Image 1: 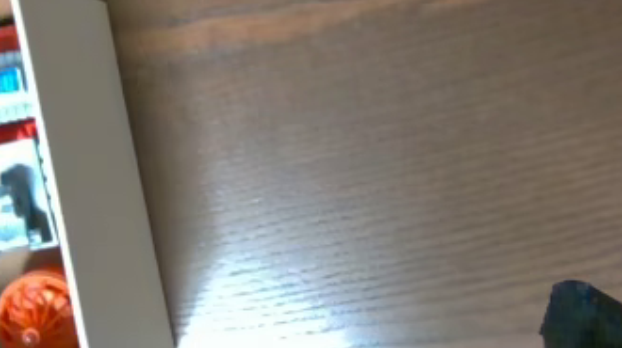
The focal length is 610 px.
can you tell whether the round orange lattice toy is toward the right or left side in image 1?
left
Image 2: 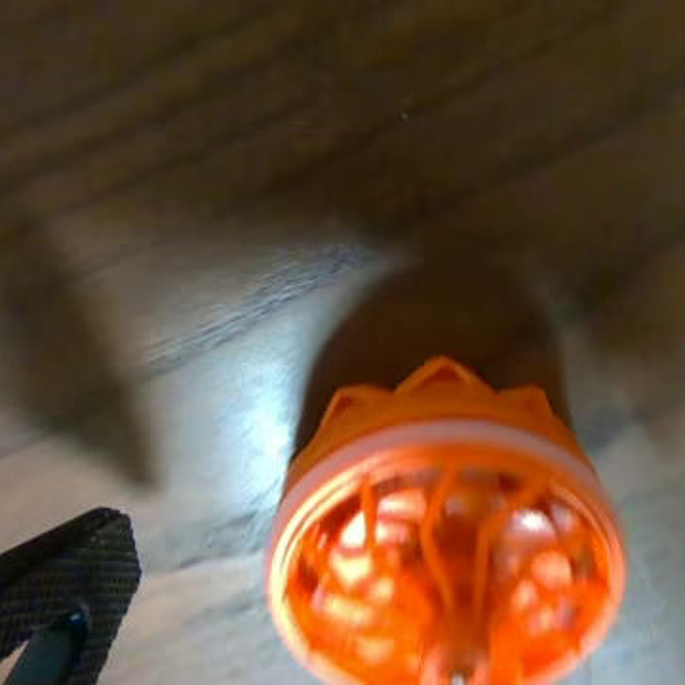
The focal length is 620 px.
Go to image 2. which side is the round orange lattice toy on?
right
